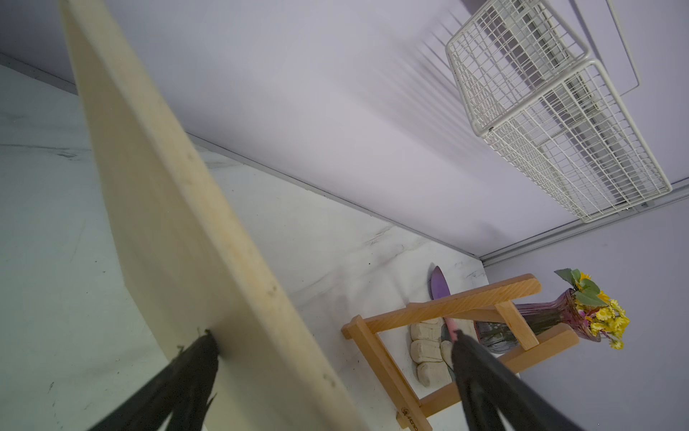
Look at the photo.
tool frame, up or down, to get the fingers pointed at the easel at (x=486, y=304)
It's down in the gripper's frame.
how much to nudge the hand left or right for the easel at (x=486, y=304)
Looks like 0.191 m to the right.
